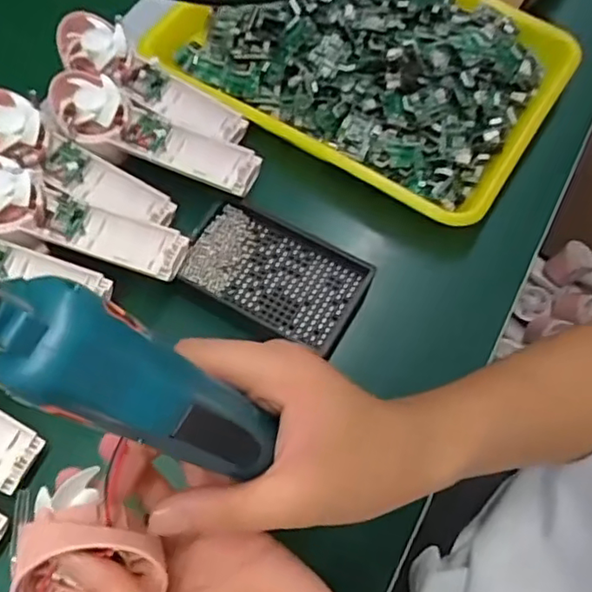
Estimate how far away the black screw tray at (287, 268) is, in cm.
45.8
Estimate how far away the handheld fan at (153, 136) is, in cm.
48.6
